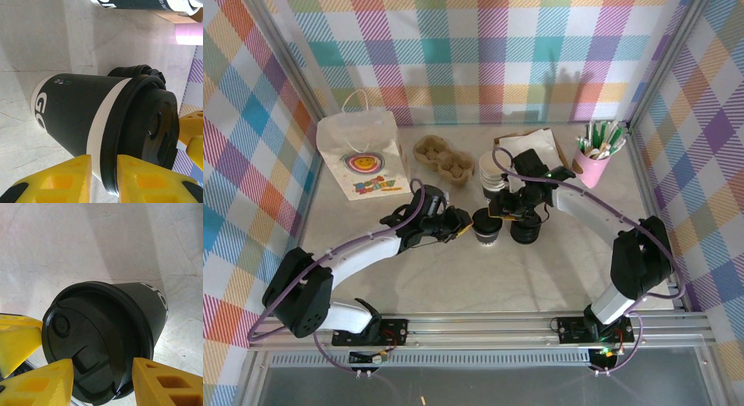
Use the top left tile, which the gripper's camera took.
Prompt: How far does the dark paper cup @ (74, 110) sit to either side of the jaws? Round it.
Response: 2cm to the left

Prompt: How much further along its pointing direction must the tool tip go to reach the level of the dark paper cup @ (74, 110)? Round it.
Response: 4cm

